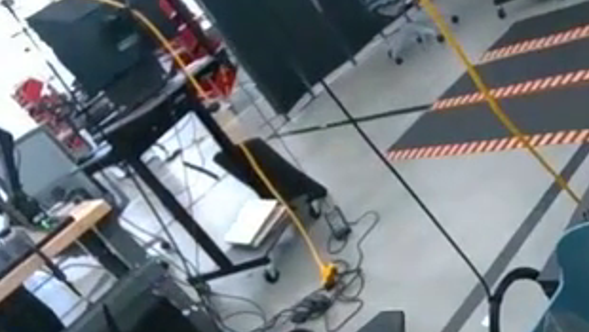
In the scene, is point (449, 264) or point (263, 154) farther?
point (263, 154)

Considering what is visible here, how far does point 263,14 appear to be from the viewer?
569.0cm

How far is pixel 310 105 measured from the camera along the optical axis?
227.67 inches

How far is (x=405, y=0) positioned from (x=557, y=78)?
9.418 ft

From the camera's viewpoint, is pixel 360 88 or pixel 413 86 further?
pixel 360 88

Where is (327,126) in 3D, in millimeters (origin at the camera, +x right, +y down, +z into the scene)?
(273, -306, 4901)

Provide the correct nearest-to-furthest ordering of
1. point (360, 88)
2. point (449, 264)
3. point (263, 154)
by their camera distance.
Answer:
point (449, 264), point (263, 154), point (360, 88)

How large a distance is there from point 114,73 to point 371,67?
3165 mm

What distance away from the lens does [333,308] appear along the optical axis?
2542 millimetres

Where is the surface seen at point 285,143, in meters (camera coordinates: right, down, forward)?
(-0.049, -0.178, 5.178)

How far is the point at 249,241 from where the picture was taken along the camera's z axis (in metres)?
3.250

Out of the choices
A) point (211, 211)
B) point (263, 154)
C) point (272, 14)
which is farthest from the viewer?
point (272, 14)

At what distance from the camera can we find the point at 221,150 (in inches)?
136.07

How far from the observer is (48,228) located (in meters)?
2.615

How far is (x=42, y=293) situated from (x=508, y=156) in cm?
203.5

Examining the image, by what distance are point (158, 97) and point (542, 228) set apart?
1.794m

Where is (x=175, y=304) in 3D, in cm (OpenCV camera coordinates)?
(-42.5, 51.2, 234.7)

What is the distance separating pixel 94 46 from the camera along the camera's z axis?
112.94 inches

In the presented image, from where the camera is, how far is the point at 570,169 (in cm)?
228.9

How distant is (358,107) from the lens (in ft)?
15.986

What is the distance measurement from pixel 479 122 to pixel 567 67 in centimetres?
54.4

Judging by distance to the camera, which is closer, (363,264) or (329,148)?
(363,264)

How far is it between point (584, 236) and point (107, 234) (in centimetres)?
242.8
